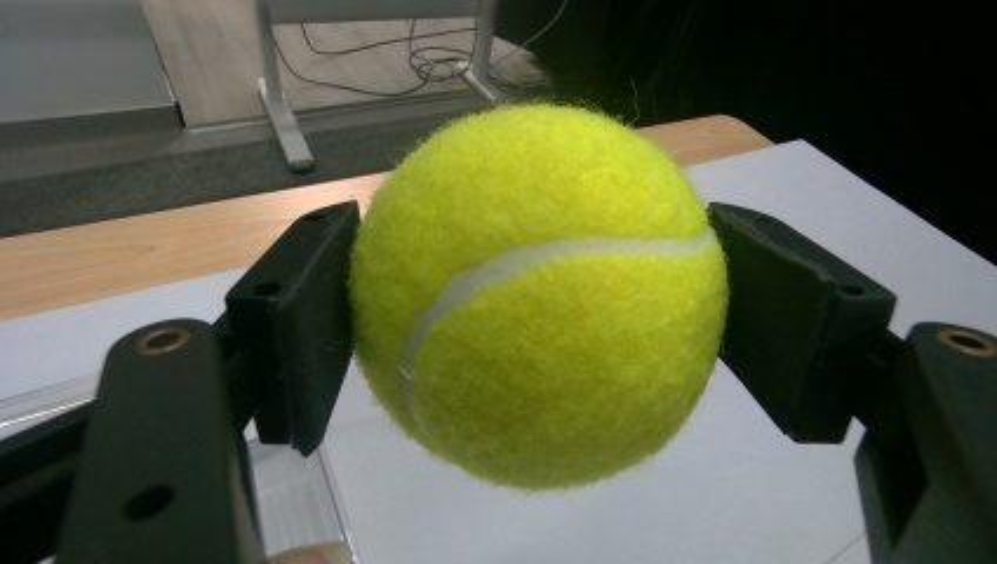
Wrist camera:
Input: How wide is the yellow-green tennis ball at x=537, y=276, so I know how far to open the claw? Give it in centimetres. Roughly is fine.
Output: 7
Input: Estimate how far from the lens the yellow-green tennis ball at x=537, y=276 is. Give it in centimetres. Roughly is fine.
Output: 8
